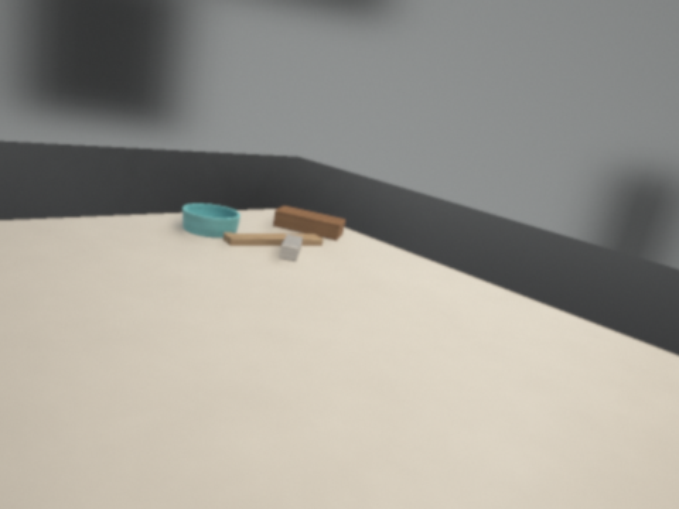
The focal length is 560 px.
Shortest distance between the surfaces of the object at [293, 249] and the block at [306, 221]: 0.08 m
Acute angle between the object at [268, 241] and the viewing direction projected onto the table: 54 deg
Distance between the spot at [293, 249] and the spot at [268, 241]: 0.06 m
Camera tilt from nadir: 74 deg
